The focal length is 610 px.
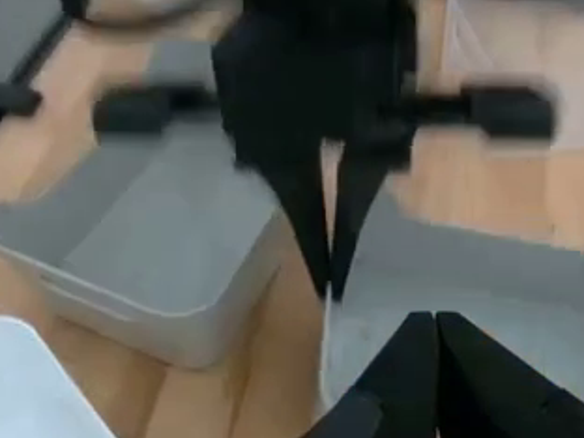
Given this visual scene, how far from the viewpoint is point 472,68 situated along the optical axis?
1.722ft

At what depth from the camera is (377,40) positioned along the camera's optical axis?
20.2 cm

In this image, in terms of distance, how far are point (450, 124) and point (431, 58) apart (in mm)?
326

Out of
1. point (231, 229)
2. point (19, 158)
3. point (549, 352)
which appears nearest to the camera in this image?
point (549, 352)

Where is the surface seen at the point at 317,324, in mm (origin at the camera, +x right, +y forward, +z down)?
(17, 377, 65)

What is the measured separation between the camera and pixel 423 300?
1.252 feet

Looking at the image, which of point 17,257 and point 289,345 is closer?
point 17,257

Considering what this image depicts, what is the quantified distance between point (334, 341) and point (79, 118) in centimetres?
27.1

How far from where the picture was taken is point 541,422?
62 millimetres

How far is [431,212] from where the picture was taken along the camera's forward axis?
42.9 cm

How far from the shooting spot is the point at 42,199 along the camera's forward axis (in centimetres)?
37.4

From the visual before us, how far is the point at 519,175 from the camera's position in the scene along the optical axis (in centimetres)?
45.1

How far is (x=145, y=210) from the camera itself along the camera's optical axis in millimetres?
433

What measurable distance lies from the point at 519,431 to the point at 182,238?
0.370 meters

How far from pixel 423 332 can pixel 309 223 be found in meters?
0.172

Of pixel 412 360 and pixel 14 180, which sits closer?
pixel 412 360

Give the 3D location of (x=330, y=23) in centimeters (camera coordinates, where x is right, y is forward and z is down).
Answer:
(1.3, 20.1, -6.4)

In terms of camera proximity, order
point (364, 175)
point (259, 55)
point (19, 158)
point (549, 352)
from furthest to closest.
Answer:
point (19, 158)
point (549, 352)
point (364, 175)
point (259, 55)

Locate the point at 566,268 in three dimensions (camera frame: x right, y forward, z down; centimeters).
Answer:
(16.9, 35.6, 3.1)

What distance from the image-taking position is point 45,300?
1.207ft

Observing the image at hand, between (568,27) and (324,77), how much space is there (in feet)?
1.538

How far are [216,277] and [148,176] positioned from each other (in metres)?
0.101

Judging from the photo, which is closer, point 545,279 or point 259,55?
point 259,55
